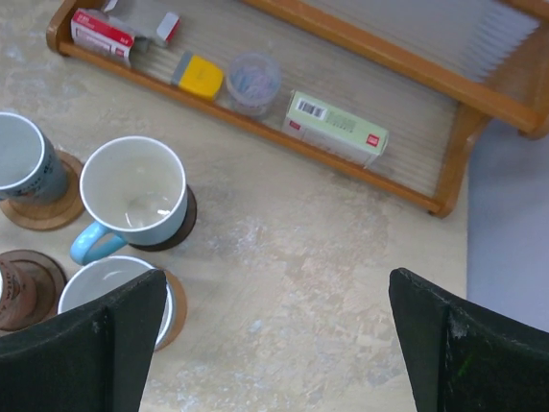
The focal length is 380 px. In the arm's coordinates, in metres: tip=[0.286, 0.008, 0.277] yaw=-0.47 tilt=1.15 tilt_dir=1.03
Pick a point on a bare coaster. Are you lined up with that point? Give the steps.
Bare coaster: at (57, 215)
Where the gripper would land, going straight down: (240, 312)
Gap right in the picture ≈ -0.193 m
Gap up in the picture ≈ 0.095 m
Picture right, in the arm's axes = (cos(yaw), sin(yaw)) = (cos(-0.47), sin(-0.47)) = (0.892, -0.453)
Picture up, in the arm's axes = (-sin(yaw), cos(yaw)) = (0.453, 0.892)
Move = gap right × picture right + gap up × picture up = -0.193 × (0.892, -0.453) + 0.095 × (0.453, 0.892) = (-0.129, 0.172) m
Goal = tip + move = (0.286, 0.008) + (-0.129, 0.172) = (0.157, 0.180) m
Distance to move = √((-0.129)² + 0.172²) = 0.215 m
Lined up (within 0.02 m)? 0.215 ≥ 0.02, so no
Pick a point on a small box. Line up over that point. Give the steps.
Small box: at (315, 122)
Where the gripper would land, going straight down: (240, 312)
Gap right in the picture ≈ 0.073 m
Gap up in the picture ≈ 0.197 m
Picture right, in the arm's axes = (cos(yaw), sin(yaw)) = (cos(-0.47), sin(-0.47)) = (0.892, -0.453)
Picture up, in the arm's axes = (-sin(yaw), cos(yaw)) = (0.453, 0.892)
Move = gap right × picture right + gap up × picture up = 0.073 × (0.892, -0.453) + 0.197 × (0.453, 0.892) = (0.154, 0.143) m
Goal = tip + move = (0.286, 0.008) + (0.154, 0.143) = (0.440, 0.151) m
Distance to move = √(0.154² + 0.143²) = 0.210 m
Lined up to begin with (within 0.02 m)? 0.210 ≥ 0.02, so no
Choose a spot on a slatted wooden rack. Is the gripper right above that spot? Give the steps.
Slatted wooden rack: at (524, 91)
Where the gripper would land, going straight down: (240, 312)
Gap right in the picture ≈ 0.260 m
Gap up in the picture ≈ 0.202 m
Picture right, in the arm's axes = (cos(yaw), sin(yaw)) = (cos(-0.47), sin(-0.47)) = (0.892, -0.453)
Picture up, in the arm's axes = (-sin(yaw), cos(yaw)) = (0.453, 0.892)
Move = gap right × picture right + gap up × picture up = 0.260 × (0.892, -0.453) + 0.202 × (0.453, 0.892) = (0.323, 0.062) m
Goal = tip + move = (0.286, 0.008) + (0.323, 0.062) = (0.609, 0.070) m
Distance to move = √(0.323² + 0.062²) = 0.329 m
Lined up (within 0.02 m)? 0.329 ≥ 0.02, so no
